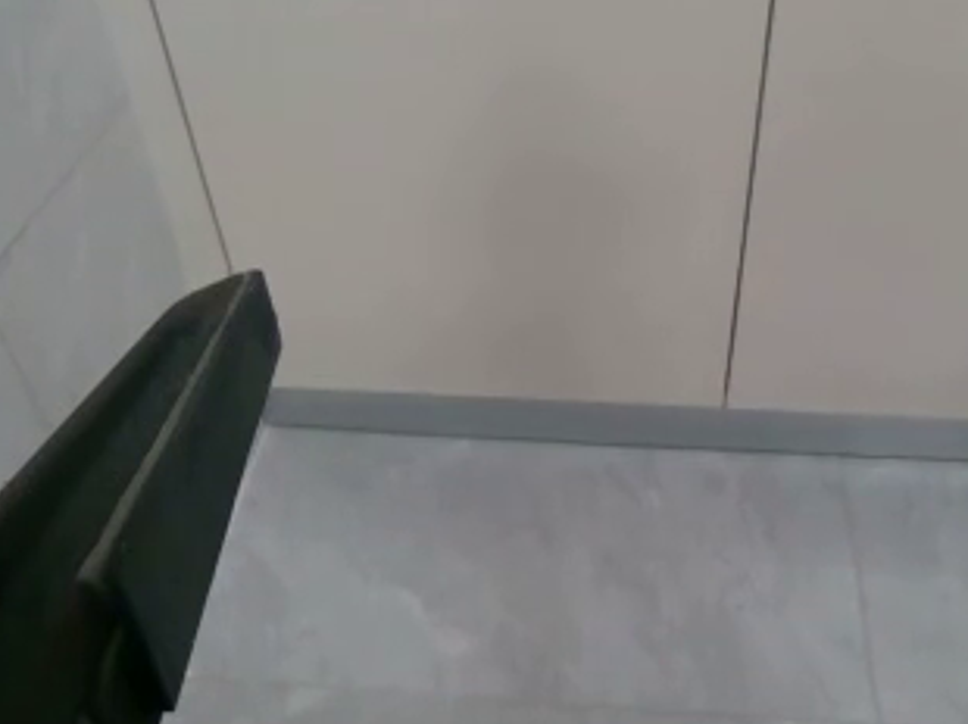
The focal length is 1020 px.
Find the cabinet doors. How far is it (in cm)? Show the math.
Location: (491, 54)
Edge pixels: (182, 88), (757, 88)
Size in the image = 757 - 182 = 575 px
Physical size ≈ 40.6 cm
Distance from the camera = focal length * physical size / size in the image = 1020 * 40.6 / 575 = 72.0 cm
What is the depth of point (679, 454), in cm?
102.6
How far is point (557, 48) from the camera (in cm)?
68.9
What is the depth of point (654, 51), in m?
0.687
